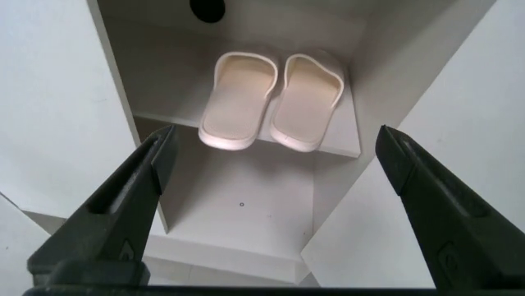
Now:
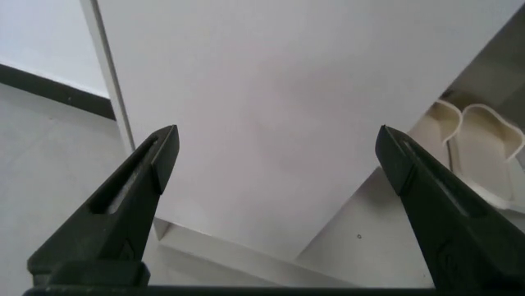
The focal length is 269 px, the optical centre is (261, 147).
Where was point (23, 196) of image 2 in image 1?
out of view
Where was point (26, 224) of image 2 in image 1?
out of view
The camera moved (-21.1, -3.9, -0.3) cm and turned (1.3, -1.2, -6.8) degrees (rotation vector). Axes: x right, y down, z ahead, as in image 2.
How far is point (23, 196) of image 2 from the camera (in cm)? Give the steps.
Same point in image 1: out of view, so can't triangulate
Depth ≈ 59.8 cm
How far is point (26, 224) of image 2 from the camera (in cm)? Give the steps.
Same point in image 1: out of view, so can't triangulate
Depth ≈ 56.1 cm
